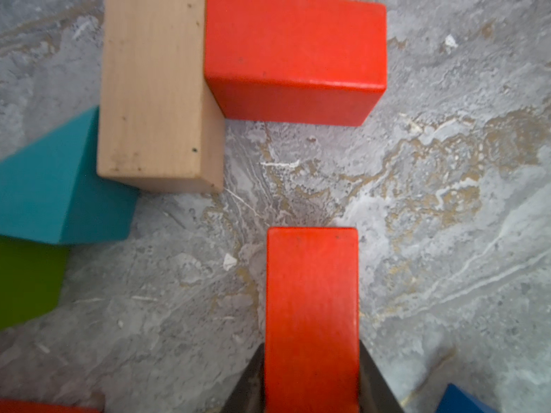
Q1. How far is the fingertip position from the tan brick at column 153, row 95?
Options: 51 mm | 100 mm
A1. 100 mm

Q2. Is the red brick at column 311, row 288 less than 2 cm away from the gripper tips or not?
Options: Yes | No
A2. No

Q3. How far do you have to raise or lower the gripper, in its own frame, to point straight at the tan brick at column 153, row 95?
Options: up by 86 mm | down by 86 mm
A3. up by 86 mm

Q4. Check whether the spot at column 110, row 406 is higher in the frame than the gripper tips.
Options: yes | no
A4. no

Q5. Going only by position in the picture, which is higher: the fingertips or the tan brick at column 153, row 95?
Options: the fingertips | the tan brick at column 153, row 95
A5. the tan brick at column 153, row 95

